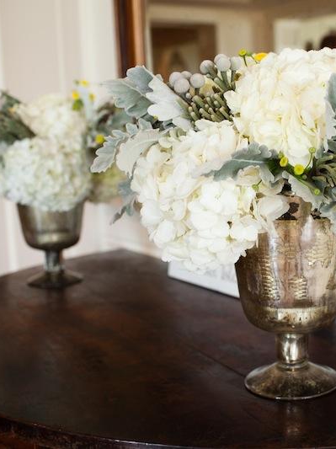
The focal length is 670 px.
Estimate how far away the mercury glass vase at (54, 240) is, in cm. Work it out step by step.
Endpoints: (49, 212), (49, 289)
Actual size ≈ 20.9 cm
Size in pixels = 289 − 212 = 77 px
Distance = focal length × actual size / size in pixels = 670 × 20.9 / 77 = 181.9 cm
